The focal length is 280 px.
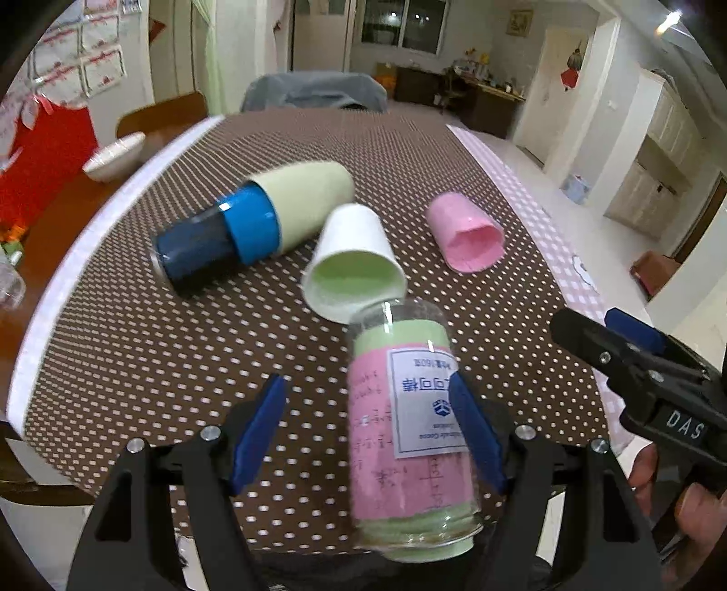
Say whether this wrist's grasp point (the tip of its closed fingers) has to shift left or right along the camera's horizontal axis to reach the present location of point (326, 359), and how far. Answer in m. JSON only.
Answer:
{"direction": "left", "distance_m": 0.029}

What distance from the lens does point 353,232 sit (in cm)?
19.4

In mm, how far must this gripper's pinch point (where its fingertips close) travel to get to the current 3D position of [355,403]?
16

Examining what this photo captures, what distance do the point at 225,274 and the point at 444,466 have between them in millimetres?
213

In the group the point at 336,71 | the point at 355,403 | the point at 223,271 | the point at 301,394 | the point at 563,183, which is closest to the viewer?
the point at 355,403

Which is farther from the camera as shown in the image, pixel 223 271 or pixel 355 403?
pixel 223 271

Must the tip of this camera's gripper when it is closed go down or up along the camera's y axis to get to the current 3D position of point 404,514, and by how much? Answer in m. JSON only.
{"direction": "down", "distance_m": 0.051}

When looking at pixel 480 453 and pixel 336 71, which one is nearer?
pixel 480 453

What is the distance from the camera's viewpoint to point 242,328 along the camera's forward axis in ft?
0.67

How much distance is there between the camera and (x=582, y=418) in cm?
18.1

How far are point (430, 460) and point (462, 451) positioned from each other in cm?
1.7

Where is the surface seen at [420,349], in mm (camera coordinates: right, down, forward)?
(27, 23, 136)

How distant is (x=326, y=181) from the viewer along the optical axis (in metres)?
0.24

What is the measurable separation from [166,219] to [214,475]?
0.35 m

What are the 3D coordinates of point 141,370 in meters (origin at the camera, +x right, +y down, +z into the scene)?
(-0.180, 0.053, 0.168)

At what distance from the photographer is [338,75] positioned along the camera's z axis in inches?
28.12

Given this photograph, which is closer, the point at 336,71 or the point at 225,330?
the point at 225,330

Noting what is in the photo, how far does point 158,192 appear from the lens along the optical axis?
321 mm

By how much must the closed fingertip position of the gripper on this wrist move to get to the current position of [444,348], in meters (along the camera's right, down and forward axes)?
(0.041, -0.011, 0.012)

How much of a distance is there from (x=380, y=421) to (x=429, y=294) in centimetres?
15.4

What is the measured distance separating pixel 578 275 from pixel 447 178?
0.810ft

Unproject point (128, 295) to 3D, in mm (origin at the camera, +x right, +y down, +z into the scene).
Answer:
(-240, -9, 208)

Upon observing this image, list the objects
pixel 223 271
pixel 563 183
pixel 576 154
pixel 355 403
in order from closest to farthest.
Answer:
pixel 355 403, pixel 223 271, pixel 576 154, pixel 563 183

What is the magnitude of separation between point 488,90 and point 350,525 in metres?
4.09

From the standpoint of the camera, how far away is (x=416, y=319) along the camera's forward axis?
0.15 m

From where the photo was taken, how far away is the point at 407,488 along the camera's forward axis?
0.10 meters

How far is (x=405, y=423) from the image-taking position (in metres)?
0.11
